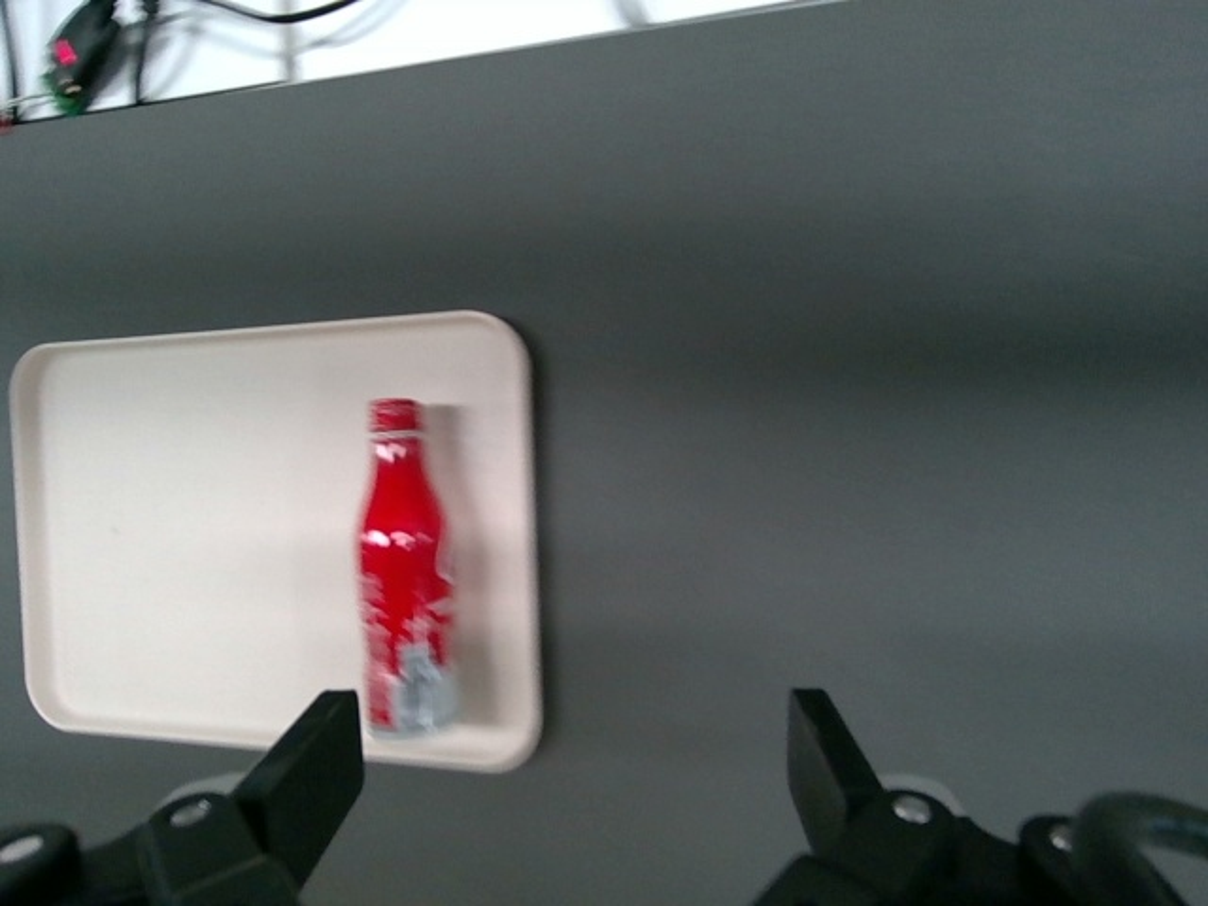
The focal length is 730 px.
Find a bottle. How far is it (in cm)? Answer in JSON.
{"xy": [406, 567], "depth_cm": 40.6}
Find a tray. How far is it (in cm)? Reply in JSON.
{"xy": [170, 510], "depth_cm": 48.8}
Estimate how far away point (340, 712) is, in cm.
13.1
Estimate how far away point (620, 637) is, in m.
0.42
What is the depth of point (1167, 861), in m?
0.30
